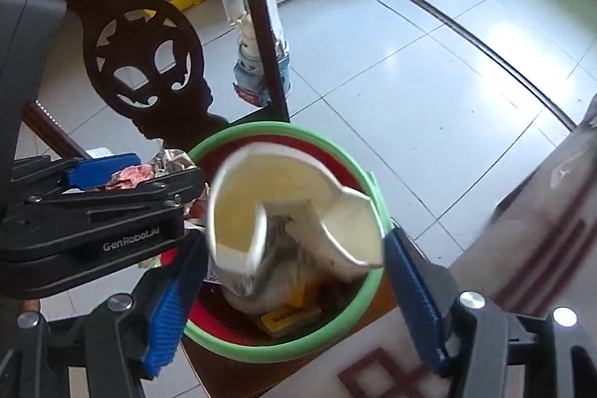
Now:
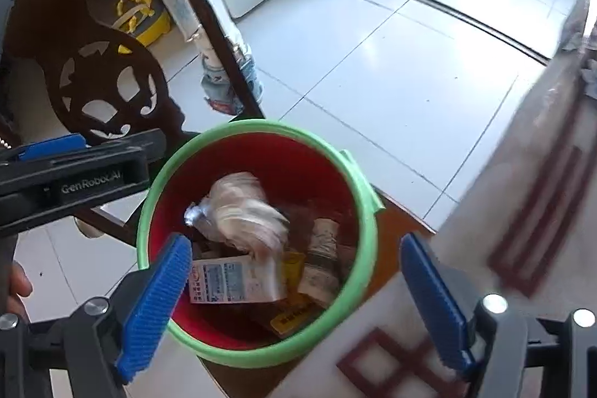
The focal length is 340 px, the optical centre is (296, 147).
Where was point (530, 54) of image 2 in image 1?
[548, 105]
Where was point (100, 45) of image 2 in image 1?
[146, 13]
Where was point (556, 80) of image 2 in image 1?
[576, 151]
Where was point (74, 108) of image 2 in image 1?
[105, 70]
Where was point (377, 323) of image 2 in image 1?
[381, 343]
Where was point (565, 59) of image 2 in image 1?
[588, 133]
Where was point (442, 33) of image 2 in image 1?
[468, 66]
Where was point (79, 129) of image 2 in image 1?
[106, 91]
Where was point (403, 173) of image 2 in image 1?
[402, 194]
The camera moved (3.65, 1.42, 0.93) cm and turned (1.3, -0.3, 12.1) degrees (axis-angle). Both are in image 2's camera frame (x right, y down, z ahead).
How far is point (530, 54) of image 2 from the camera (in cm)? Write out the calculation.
Match in image 1: (548, 105)
Lens distortion: too large to triangulate
Depth by eye ≈ 110.2 cm
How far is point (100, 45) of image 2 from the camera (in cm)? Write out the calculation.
Match in image 1: (146, 13)
Lens distortion: too large to triangulate
Depth by eye ≈ 38.5 cm
